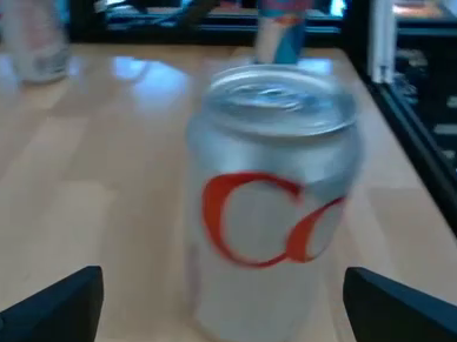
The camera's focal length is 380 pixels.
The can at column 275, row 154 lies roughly 4.4 cm from the fingertips.
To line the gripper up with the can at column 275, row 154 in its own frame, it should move 1.8 cm to the right and 3.2 cm up.
